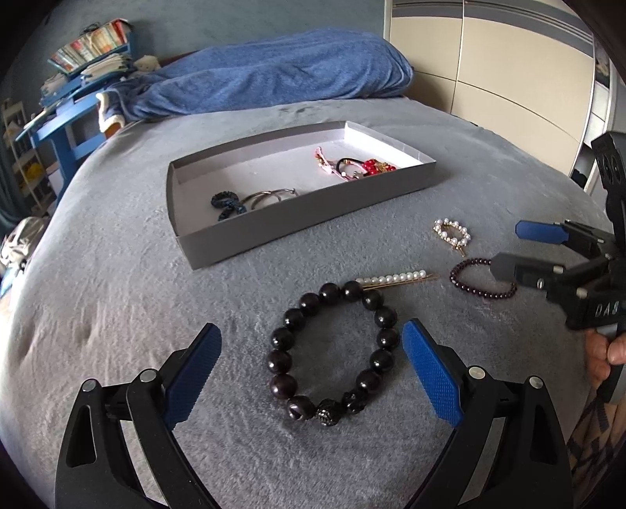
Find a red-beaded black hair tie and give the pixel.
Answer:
(362, 166)

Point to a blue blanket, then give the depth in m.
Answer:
(274, 78), 0.745 m

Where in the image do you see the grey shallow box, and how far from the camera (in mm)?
[313, 222], 210 mm

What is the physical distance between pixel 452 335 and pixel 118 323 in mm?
245

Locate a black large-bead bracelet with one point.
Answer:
(331, 352)

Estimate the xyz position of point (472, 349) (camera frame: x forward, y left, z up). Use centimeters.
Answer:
(12.6, -10.5, -5.9)

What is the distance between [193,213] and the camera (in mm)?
233

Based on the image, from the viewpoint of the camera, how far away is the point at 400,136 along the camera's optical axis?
441 mm

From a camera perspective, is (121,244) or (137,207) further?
(137,207)

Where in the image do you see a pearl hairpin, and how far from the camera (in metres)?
[395, 280], 0.167 metres

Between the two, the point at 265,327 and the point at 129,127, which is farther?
the point at 129,127

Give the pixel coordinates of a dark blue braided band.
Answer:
(227, 204)

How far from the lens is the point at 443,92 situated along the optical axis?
3.821ft

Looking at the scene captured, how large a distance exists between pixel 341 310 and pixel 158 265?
0.160m

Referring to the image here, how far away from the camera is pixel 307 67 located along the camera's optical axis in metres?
0.795

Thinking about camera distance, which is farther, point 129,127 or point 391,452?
point 129,127

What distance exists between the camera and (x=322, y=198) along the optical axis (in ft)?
0.641

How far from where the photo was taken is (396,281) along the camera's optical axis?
0.167 meters

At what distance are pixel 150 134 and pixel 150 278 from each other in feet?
2.169

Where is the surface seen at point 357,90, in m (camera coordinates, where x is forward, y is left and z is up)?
(0.808, -0.184, 0.695)

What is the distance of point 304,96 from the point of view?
802 mm

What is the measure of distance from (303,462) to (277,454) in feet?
0.044

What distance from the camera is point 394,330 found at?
133 millimetres
